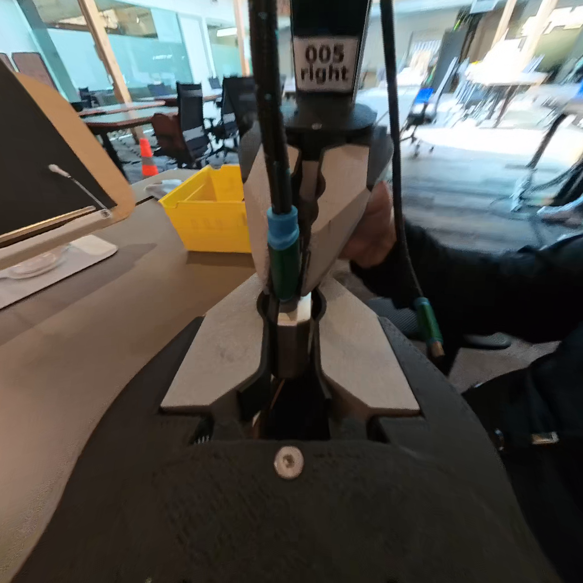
1. In this picture, how far from the camera is the point at <524, 311> (meters)?
0.283m.
2. What's the camera depth reading for the point at <254, 112> (meters)?
2.099m.
3. The point at <105, 396> is it farther from camera than the point at <123, 331>? Return a boolean.
False
4. In this photo, does the point at <109, 240> lie less than 0.67m from the point the shot was taken from? Return a boolean.
True
5. Tell me how far into the scene the point at <298, 353> sits, measured from the camera. (Unit: meters)
0.105m.
